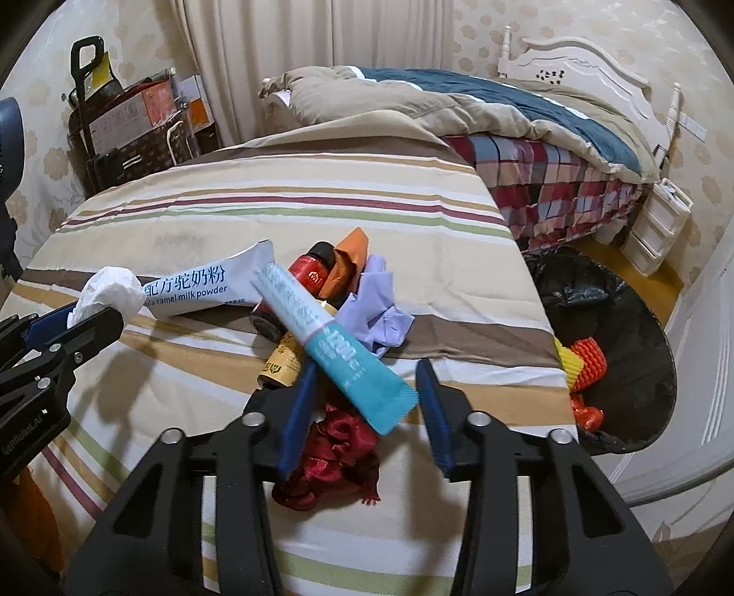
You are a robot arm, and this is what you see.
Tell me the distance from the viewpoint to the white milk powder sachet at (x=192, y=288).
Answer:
14.8 centimetres
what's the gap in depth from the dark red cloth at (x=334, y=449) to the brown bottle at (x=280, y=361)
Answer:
2.3 centimetres
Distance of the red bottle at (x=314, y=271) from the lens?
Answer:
16.3 centimetres
